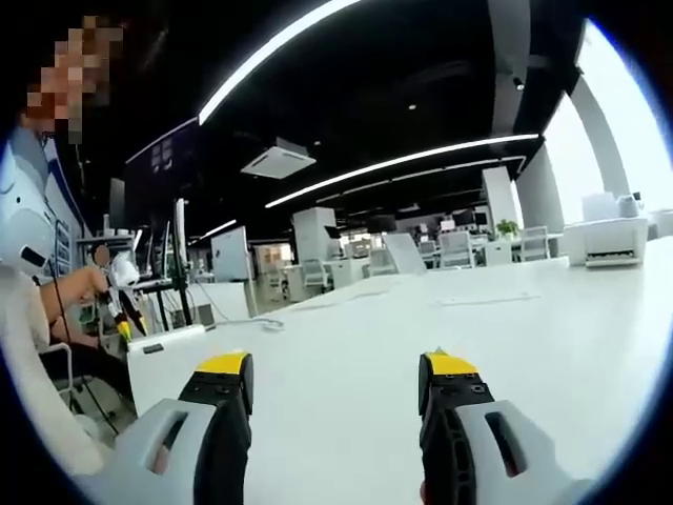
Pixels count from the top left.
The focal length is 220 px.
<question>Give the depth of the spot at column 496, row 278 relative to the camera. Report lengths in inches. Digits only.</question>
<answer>24.5</answer>
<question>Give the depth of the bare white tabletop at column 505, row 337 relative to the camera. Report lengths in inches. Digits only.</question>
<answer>9.6</answer>
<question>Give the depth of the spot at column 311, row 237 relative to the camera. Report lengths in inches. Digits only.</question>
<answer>194.4</answer>
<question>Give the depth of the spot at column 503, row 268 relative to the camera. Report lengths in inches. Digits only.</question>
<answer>29.7</answer>
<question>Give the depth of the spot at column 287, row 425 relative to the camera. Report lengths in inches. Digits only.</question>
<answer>6.2</answer>
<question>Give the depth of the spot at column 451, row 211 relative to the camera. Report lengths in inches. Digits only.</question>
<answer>187.9</answer>
